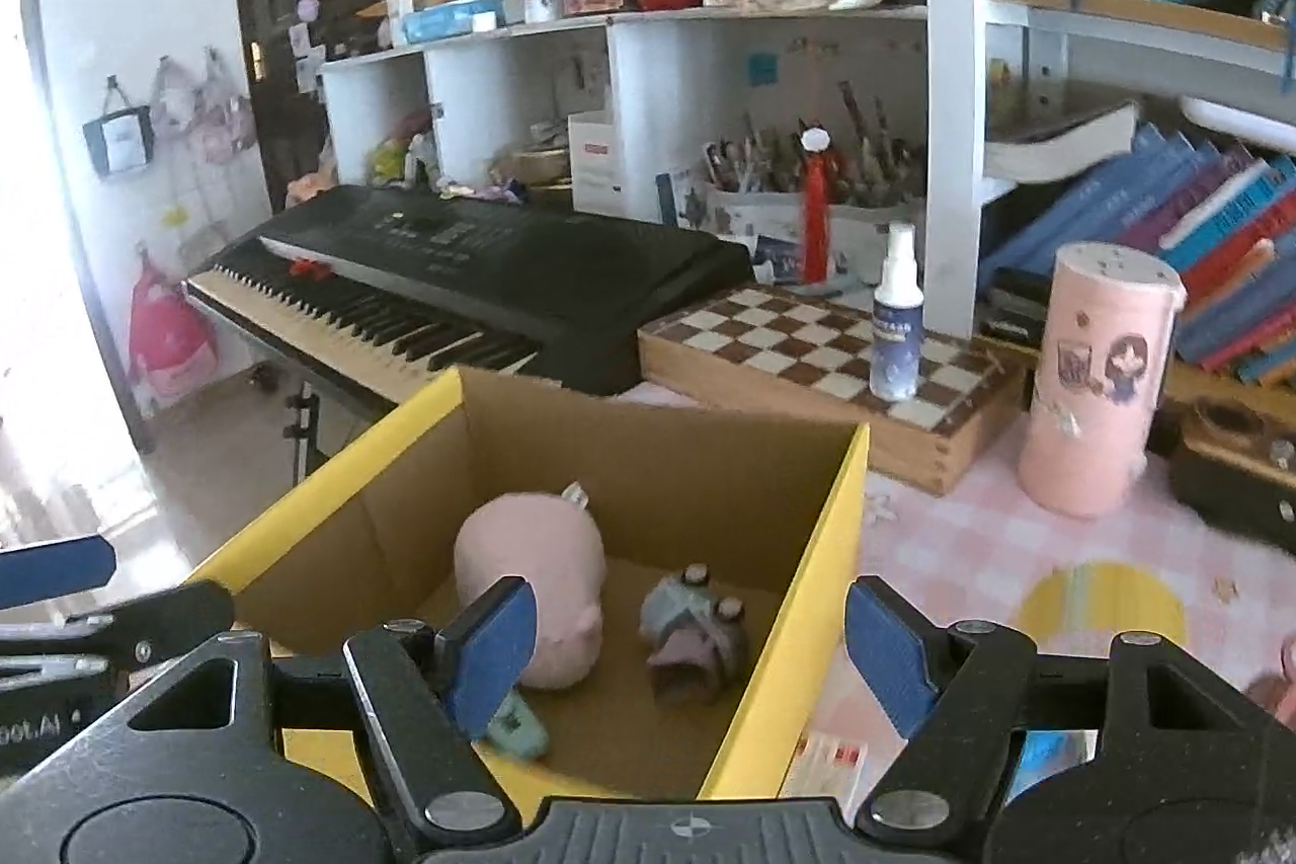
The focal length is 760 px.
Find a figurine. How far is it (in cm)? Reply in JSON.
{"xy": [700, 630], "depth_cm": 33.9}
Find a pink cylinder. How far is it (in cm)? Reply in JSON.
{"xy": [1100, 387], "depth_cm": 39.8}
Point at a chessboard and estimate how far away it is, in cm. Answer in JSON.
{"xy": [816, 357], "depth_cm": 55.9}
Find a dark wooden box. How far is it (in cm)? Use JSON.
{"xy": [1262, 473], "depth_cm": 37.9}
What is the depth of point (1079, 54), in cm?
63.3
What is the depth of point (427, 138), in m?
1.127
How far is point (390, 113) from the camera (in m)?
1.300
